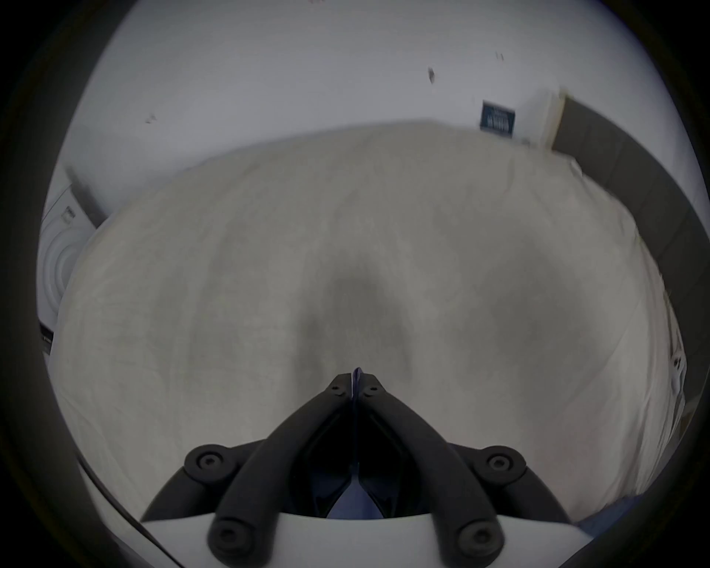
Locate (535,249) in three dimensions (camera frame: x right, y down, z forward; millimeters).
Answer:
(235, -46, 206)

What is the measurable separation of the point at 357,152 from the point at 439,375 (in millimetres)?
389

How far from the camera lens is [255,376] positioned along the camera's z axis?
143 mm

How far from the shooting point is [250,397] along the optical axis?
134 mm

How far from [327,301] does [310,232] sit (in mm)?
89

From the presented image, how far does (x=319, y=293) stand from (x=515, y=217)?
292 mm

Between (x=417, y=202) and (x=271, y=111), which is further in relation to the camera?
(x=271, y=111)

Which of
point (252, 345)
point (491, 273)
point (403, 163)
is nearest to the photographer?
point (252, 345)

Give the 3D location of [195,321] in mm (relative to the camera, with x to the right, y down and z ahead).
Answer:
(-160, 37, 167)

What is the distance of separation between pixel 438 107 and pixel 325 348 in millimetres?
809

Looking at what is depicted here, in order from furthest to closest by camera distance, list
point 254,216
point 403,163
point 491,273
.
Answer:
point 403,163
point 254,216
point 491,273

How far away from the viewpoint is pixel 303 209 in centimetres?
24.9

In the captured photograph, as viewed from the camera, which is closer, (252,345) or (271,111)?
(252,345)

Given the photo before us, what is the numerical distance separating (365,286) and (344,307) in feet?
0.09

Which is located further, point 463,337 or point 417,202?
point 417,202

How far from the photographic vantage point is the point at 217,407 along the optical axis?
0.416 ft

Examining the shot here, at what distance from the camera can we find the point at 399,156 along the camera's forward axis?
337 mm

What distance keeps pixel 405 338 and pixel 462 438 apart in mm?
92

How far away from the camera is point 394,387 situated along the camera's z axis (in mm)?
139

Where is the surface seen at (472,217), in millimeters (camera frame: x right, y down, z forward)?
(152, -87, 236)

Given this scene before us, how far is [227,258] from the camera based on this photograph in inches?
8.25

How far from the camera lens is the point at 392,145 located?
0.37m

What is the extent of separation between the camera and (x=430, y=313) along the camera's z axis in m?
0.17
